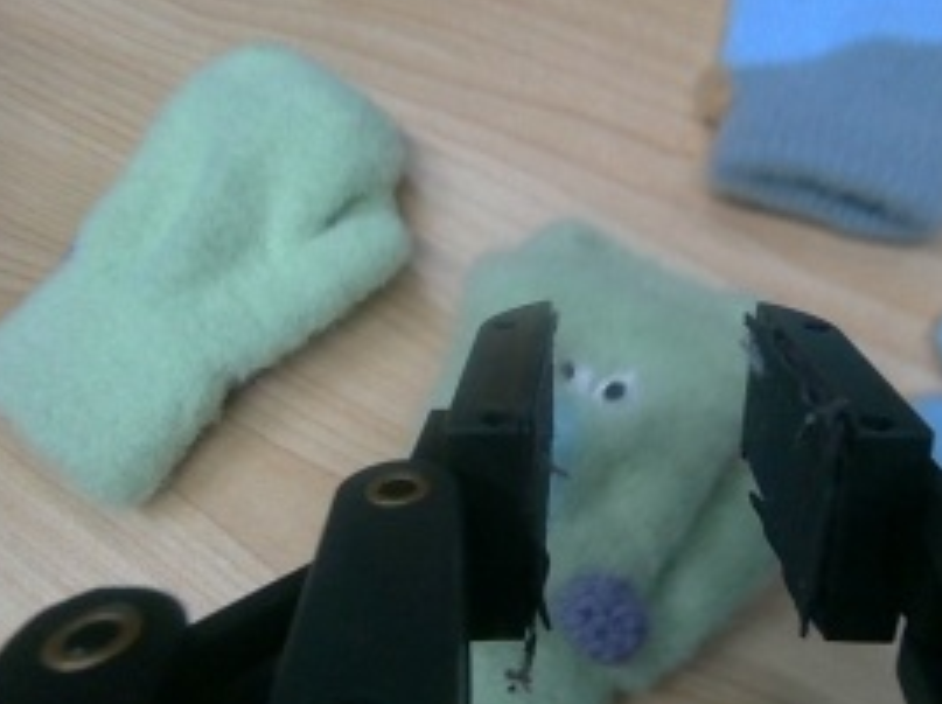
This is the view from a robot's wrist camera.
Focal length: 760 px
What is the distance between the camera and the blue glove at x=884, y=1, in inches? Around 8.3 inches.
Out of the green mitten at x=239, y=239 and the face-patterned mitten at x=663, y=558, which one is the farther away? the green mitten
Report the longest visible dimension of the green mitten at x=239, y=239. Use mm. 105 millimetres or so.
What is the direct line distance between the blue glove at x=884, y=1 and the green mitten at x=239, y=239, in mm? Approximately 181 millimetres.
